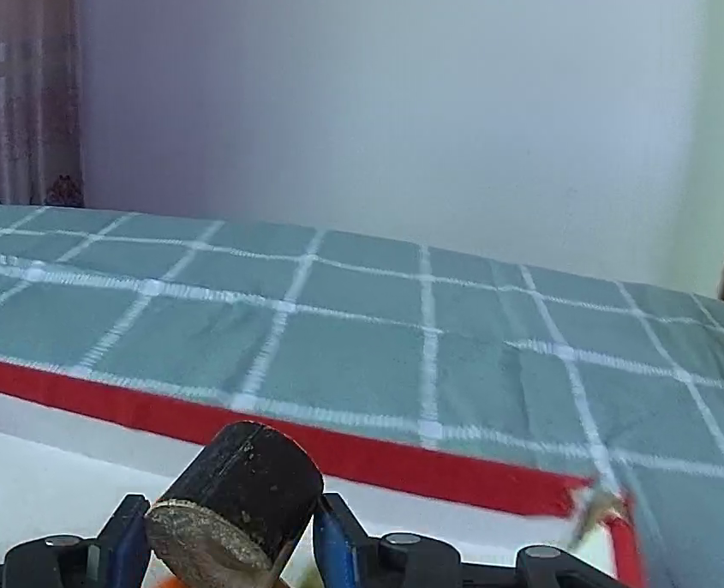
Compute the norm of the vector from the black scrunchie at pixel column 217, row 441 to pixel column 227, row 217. This image doesn't seem to have a black scrunchie in it.
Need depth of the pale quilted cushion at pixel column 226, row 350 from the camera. I can't spot any pale quilted cushion.
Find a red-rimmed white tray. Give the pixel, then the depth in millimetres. column 68, row 387, 242 millimeters
